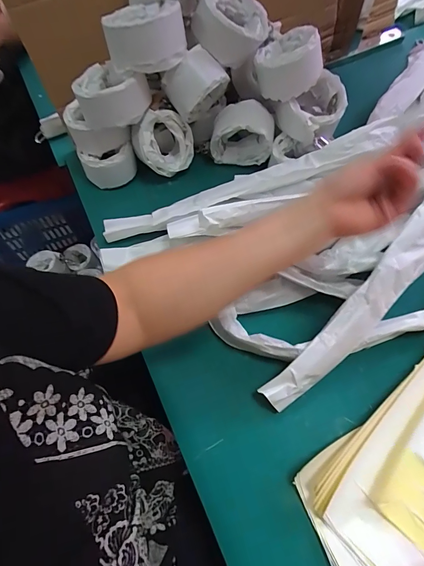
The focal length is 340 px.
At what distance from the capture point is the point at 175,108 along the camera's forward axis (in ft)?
1.684

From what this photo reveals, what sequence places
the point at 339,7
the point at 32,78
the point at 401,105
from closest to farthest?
the point at 401,105 < the point at 339,7 < the point at 32,78

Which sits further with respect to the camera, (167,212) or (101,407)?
(167,212)

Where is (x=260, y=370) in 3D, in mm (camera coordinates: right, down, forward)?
(60, 108, 415)

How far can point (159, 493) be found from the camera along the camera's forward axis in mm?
415

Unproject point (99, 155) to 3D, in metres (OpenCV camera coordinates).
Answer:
(-0.182, -0.205, 0.546)

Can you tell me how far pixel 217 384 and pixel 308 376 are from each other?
0.107 meters

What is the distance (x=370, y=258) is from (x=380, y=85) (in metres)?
0.488

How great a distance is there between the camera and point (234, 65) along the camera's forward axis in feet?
1.690

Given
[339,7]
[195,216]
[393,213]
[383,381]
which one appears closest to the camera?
[393,213]

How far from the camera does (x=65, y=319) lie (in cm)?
24.6

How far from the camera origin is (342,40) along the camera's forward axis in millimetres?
721

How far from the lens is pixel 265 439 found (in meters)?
0.381

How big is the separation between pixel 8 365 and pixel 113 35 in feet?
1.408

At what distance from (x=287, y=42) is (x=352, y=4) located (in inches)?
10.86

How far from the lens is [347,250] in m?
0.460

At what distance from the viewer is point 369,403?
398mm

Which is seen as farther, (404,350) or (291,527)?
(404,350)

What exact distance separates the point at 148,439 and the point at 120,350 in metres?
0.200

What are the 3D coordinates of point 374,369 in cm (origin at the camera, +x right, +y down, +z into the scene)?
(20.0, 10.7, 41.9)

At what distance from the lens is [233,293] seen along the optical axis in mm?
332

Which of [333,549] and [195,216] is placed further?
[195,216]

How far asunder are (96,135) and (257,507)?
0.524m
